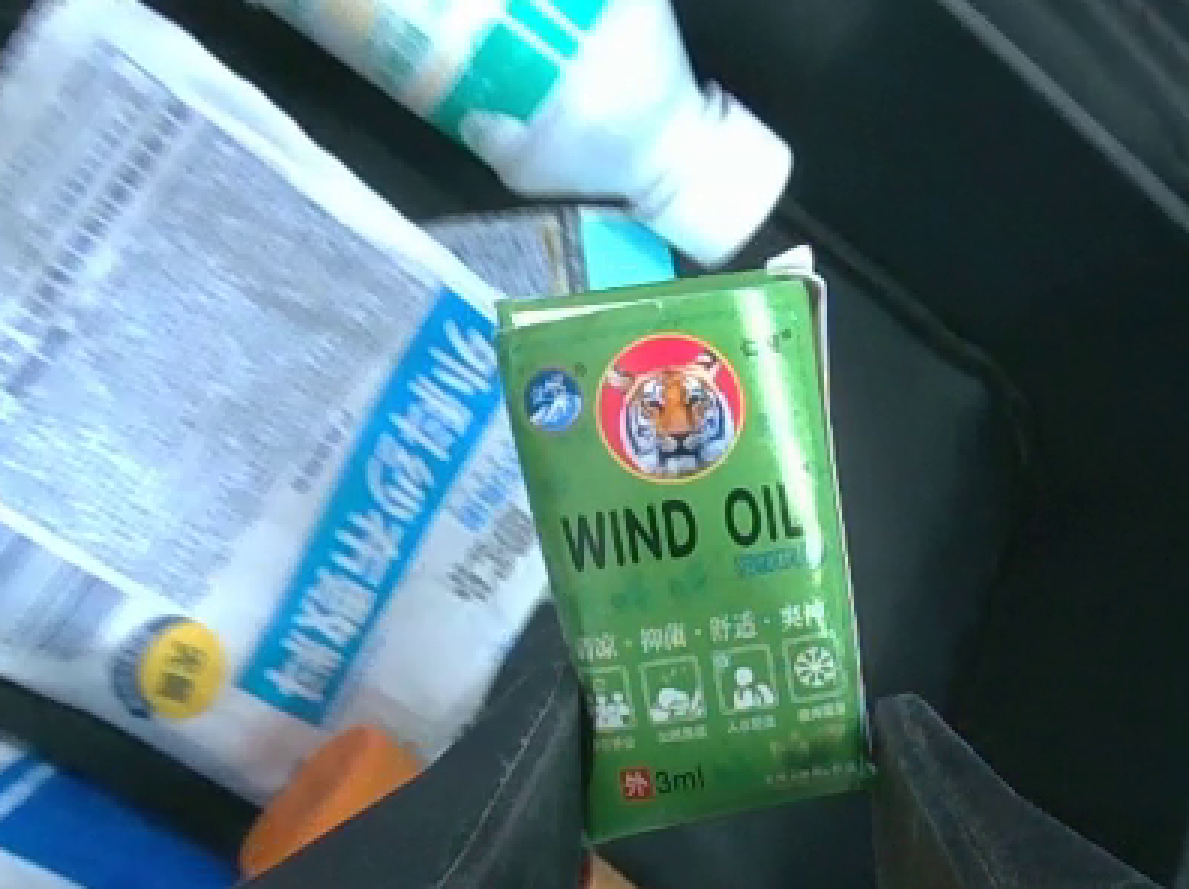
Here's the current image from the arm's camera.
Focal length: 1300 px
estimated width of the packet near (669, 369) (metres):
0.030
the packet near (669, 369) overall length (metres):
0.055
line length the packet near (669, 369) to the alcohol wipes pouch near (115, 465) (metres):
0.096
